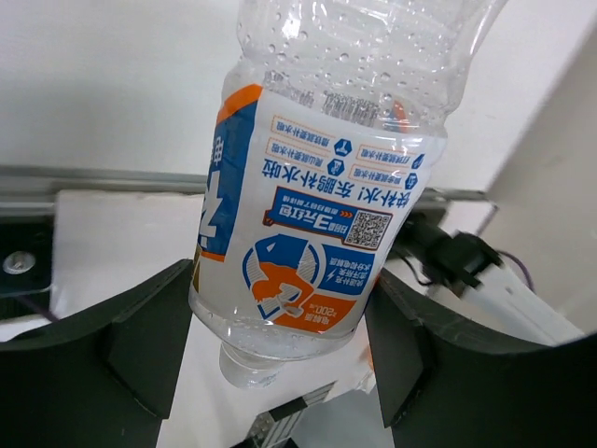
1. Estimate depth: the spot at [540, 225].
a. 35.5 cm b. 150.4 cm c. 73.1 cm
c
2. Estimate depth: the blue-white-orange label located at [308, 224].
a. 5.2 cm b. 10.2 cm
b
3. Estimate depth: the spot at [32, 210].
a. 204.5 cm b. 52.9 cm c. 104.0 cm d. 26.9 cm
d
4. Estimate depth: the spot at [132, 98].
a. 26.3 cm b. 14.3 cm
a
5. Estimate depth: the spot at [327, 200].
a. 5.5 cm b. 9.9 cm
b
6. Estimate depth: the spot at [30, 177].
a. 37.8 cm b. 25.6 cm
b
